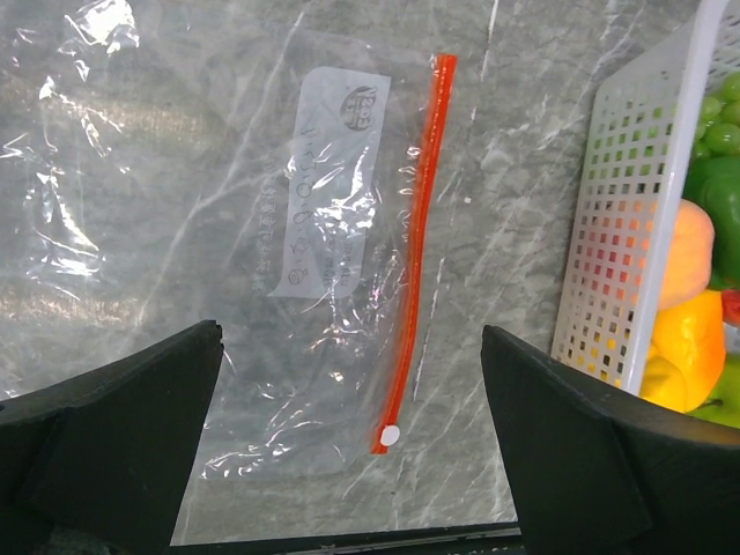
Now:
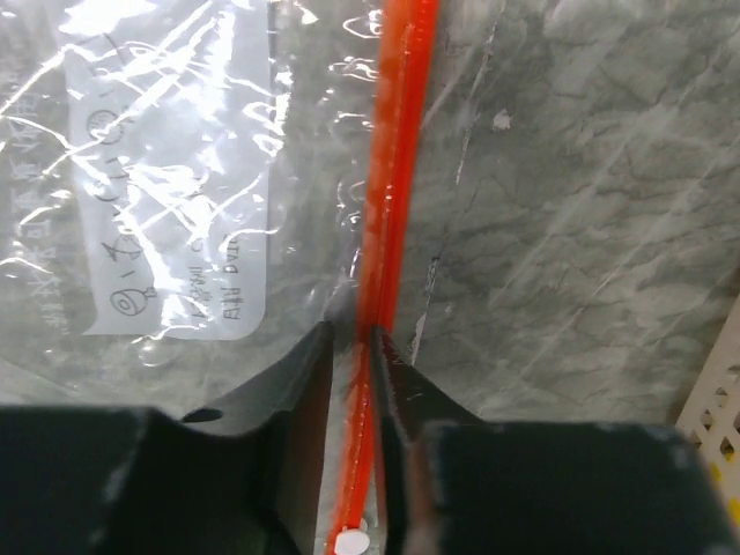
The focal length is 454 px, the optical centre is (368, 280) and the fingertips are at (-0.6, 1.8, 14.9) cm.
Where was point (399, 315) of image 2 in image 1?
[426, 290]
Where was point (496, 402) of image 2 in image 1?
[470, 341]
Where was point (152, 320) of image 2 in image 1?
[303, 288]
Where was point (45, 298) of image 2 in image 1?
[257, 273]
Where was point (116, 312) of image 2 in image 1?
[288, 282]
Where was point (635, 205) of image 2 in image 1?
[519, 236]
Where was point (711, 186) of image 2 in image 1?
[546, 229]
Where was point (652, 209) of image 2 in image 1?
[526, 239]
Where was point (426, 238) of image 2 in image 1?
[438, 250]
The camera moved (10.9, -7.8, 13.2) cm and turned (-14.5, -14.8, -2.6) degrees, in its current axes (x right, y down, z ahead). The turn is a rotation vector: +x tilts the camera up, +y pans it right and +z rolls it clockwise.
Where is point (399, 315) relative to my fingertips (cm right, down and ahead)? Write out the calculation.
Match in image 1: (426, 290)
Lens distortion: small
With the camera's turn undone = (426, 290) rotated by (14.5, 14.8, 2.6) degrees = (558, 175)
Parallax in x = 558 - 399 = 159 px
Pixels from centre = 558 - 368 = 190 px
Depth = (focal length * move right - pixels from centre * move ahead) / parallax = (454 * 10.9 - 190 * 13.2) / 159 = (4948.6 - 2508) / 159 = 2440.6 / 159 = 15.3 cm
Right of the camera = (x - centre x) * depth / focal length = (399 - 368) * 15.3 / 454 = 1.0 cm
Down from the camera = (y - centre y) * depth / focal length = (315 - 280) * 15.3 / 454 = 1.2 cm
Offset = (right, down, depth) - fingertips = (1.0, 1.2, 15.3) - (-0.6, 1.8, 14.9) = (1.6, -0.6, 0.4) cm
Would the fingertips close on that exact spot? maybe
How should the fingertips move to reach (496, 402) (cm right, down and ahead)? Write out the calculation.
Match in image 1: (470, 341)
Lens distortion: small
With the camera's turn undone = (470, 341) rotated by (14.5, 14.8, 2.6) degrees = (603, 233)
Parallax in y = 233 - 402 = -169 px
Pixels from centre = 233 - 280 = -47 px
Depth = (focal length * move down - pixels from centre * move ahead) / parallax = (454 * (-7.8) - (-47) * 13.2) / (-169) = (-3541.2 - (-620.4)) / (-169) = -2920.8 / (-169) = 17.3 cm
Right of the camera = (x - centre x) * depth / focal length = (496 - 368) * 17.3 / 454 = 4.9 cm
Down from the camera = (y - centre y) * depth / focal length = (402 - 280) * 17.3 / 454 = 4.6 cm
Offset = (right, down, depth) - fingertips = (4.9, 4.6, 17.3) - (-0.6, 1.8, 14.9) = (5.5, 2.8, 2.4) cm
Would the fingertips close on that exact spot? no
